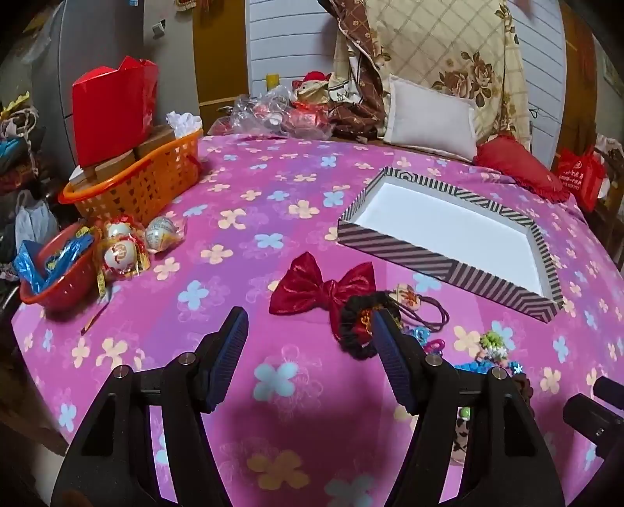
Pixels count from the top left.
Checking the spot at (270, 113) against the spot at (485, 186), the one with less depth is the spot at (485, 186).
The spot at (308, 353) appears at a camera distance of 0.198 m.
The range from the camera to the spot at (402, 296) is 0.234 m.
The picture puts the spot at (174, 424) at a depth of 0.045 m.
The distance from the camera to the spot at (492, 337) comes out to 0.179 m.
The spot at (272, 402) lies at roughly 0.163 m from the camera.
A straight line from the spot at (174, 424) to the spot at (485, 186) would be 0.692 m long.
